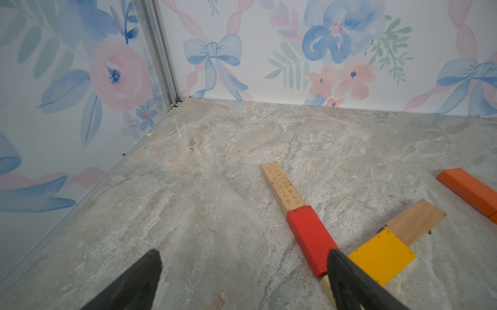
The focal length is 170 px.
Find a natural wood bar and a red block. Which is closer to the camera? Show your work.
Natural wood bar: pixel (282, 187), depth ≈ 21.7 cm
Red block: pixel (309, 236), depth ≈ 17.3 cm
Depths: 17.3 < 21.7
Answer: red block
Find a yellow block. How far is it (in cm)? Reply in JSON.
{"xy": [382, 255], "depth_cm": 15.9}
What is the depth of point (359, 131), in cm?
33.2
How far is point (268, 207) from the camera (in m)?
0.214
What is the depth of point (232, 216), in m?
0.207
